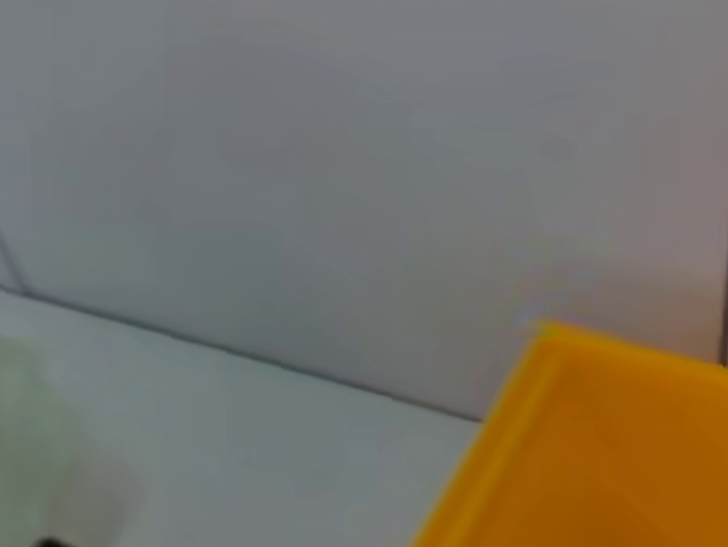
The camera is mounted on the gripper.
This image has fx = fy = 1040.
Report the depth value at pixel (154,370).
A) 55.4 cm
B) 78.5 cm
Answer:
A
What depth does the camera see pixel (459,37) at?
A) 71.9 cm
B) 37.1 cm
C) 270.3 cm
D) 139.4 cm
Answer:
B
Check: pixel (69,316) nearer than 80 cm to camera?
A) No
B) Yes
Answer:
B
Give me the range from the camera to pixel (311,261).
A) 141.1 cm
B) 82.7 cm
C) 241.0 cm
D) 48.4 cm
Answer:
D
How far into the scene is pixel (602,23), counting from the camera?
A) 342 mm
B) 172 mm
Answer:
A
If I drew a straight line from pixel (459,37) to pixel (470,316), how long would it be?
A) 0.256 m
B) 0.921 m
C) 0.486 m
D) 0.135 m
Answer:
D
